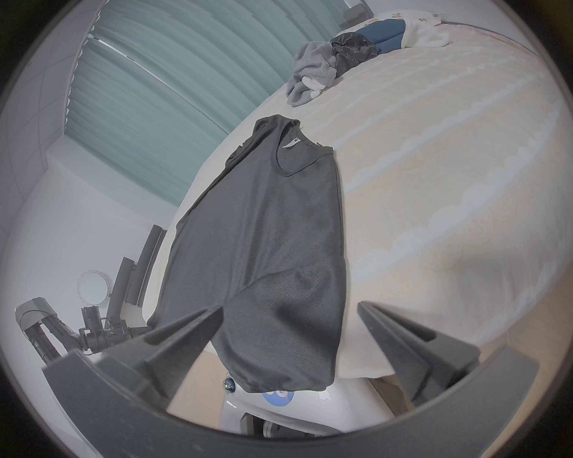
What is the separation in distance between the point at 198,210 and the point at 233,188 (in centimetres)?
22.9

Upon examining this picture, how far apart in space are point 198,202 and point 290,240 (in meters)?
0.498

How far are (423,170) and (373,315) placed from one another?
0.115m

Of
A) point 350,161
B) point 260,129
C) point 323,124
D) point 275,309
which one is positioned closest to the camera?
point 275,309

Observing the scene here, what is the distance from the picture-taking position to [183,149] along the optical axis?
1.577 metres

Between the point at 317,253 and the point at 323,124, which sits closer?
the point at 317,253

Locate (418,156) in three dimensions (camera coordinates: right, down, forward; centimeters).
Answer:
(11.4, -6.3, 10.0)

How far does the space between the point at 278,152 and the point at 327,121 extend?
10.0cm

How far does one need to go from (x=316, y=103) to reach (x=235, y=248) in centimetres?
34.8

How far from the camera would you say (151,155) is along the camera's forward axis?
1.562 metres

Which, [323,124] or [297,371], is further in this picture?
[323,124]

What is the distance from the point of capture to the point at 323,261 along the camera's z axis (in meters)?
0.116

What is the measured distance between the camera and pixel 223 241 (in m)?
0.247

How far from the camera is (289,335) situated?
0.101m

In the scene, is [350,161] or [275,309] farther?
[350,161]

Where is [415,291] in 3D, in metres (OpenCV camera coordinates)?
(0.077, 0.037, 0.071)

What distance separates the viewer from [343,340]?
0.282 ft

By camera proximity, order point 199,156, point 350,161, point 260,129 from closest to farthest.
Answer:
point 350,161, point 260,129, point 199,156

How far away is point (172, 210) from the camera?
2.282 meters

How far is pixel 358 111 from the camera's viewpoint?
0.180 m

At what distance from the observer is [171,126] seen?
1320mm

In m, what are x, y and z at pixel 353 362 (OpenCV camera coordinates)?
(0.044, 0.088, 0.077)

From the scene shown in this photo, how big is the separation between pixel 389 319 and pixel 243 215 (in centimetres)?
22.4
